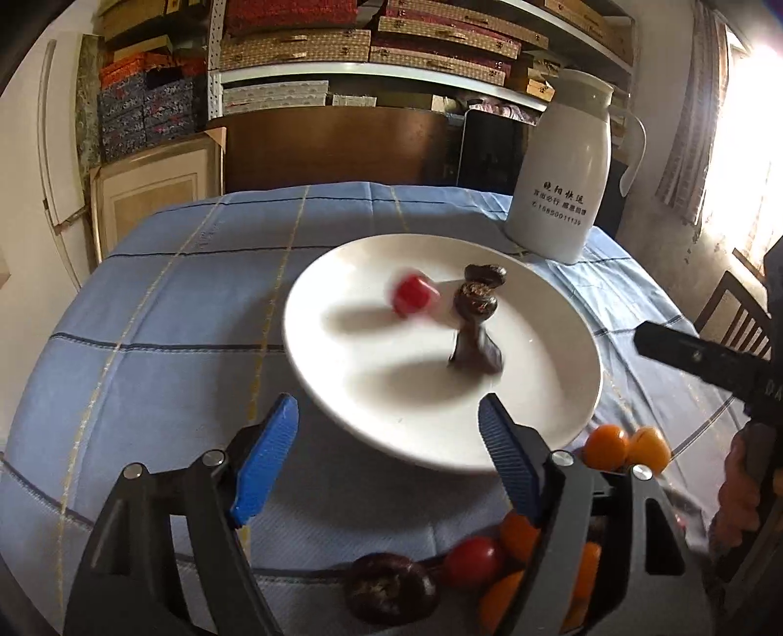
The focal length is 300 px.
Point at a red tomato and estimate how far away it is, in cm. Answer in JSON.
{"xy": [415, 294], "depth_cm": 23.5}
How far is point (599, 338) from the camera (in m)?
0.275
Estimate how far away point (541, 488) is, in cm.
6.1
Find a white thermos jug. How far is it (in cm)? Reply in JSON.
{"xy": [563, 171], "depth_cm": 32.0}
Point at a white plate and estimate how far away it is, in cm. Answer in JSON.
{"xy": [372, 416], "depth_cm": 17.6}
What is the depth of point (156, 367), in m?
0.193
